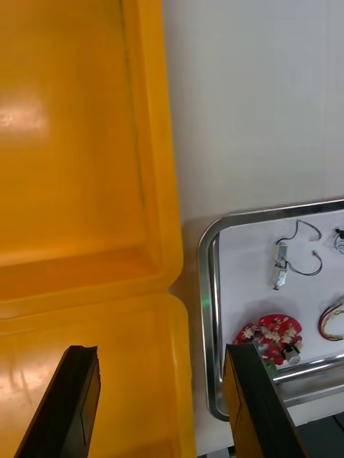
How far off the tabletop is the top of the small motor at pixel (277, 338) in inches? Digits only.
0.9
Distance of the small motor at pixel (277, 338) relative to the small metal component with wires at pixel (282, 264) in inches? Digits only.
3.5
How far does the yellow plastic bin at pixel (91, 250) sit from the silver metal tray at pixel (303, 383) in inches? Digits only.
12.6
